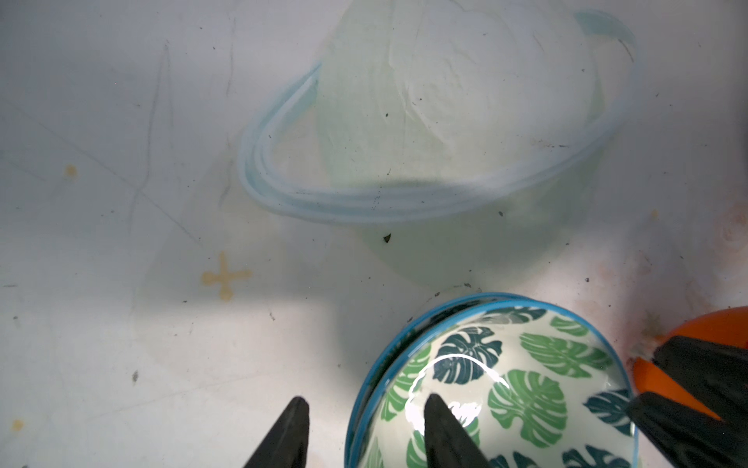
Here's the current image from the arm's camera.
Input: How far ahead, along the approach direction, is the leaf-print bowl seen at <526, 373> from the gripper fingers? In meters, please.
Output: About 0.03 meters.
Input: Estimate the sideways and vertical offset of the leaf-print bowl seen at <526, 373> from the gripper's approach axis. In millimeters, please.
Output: Move 85 millimeters right and 32 millimeters down.
